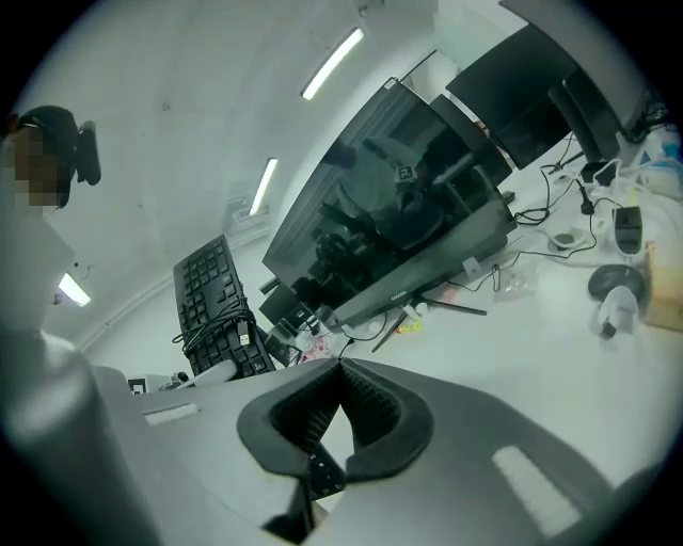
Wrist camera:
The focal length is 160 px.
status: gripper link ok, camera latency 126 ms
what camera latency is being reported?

The reported camera latency is 126 ms.

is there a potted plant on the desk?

No, there's no potted plant on the desk.

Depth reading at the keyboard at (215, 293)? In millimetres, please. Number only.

219

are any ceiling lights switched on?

Yes, the ceiling lights are on.

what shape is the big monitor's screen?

It's rectangular, though the lens makes it look a bit curved.

